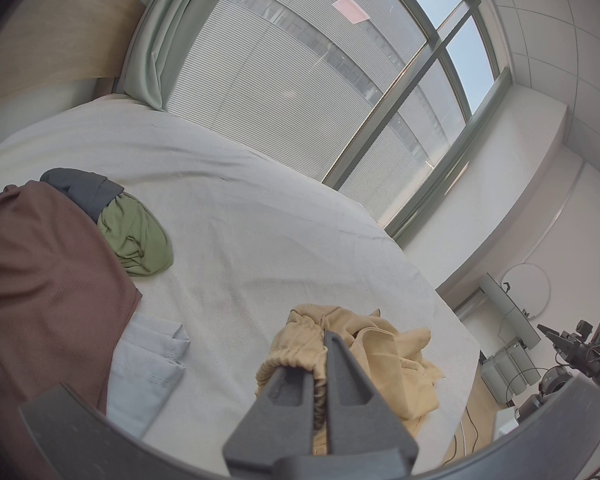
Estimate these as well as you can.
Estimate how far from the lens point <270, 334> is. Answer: 26.2 cm
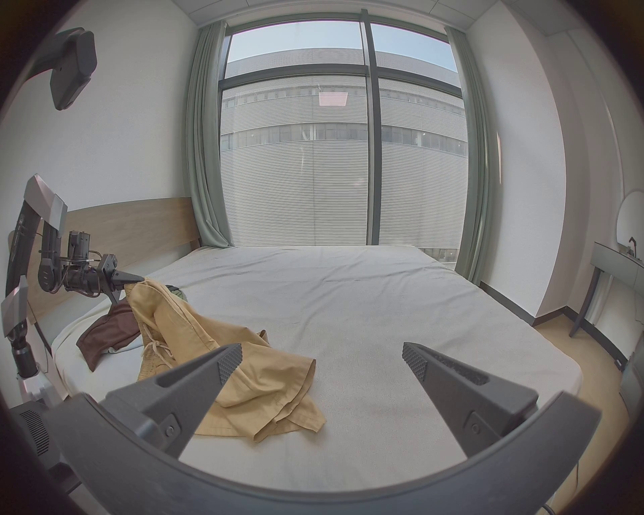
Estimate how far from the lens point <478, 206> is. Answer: 120.4 cm
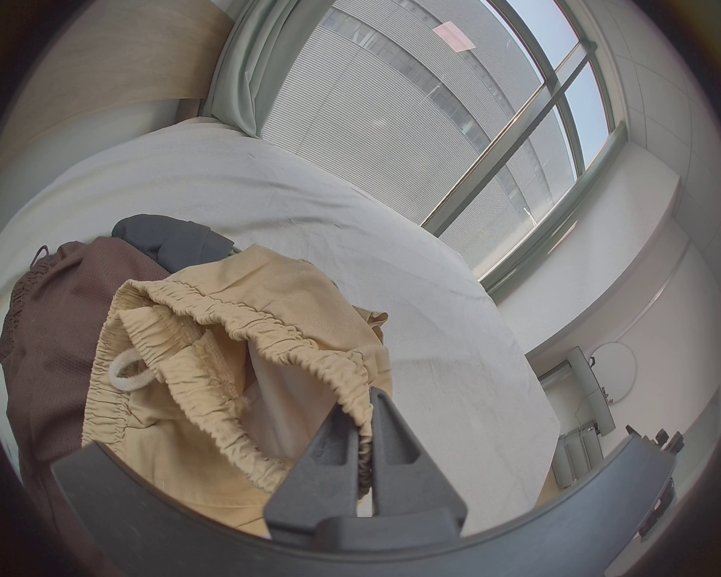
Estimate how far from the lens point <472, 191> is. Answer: 115.2 cm
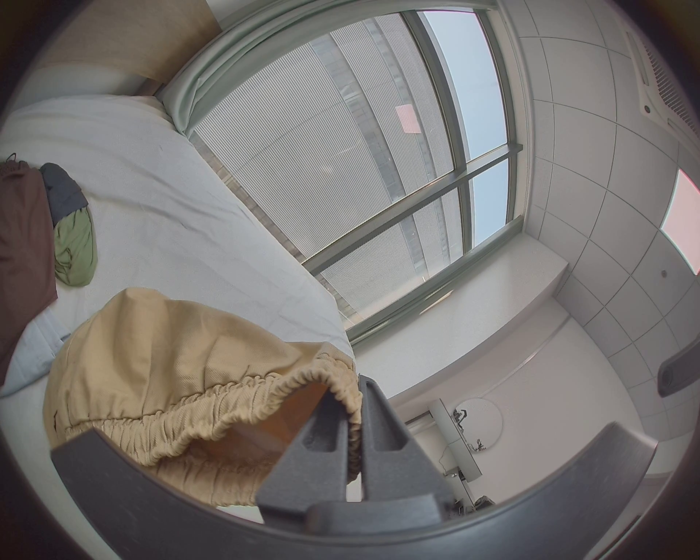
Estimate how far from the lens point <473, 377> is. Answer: 195.9 cm
